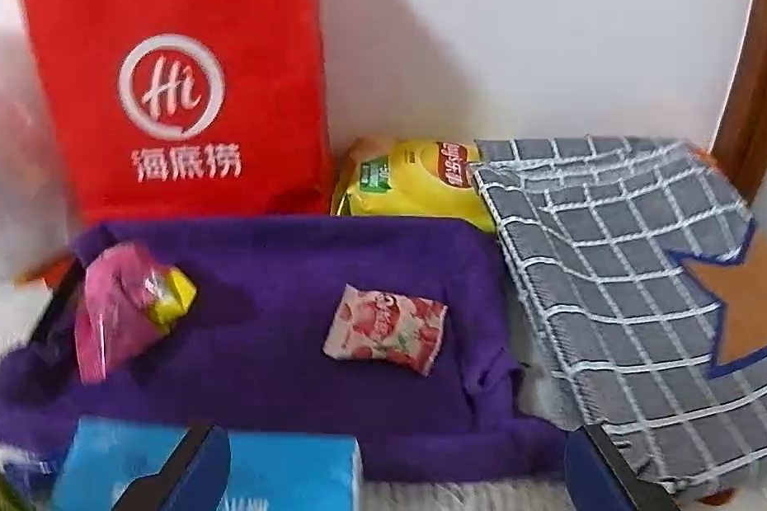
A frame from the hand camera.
### Printed on a clear overhead transparency and flipped over, which side of the strawberry candy packet at (386, 330) would the orange star show up on, right or left?
left

### If someone accidentally deleted half the image and the orange star vanished, which half went, left or right?
right

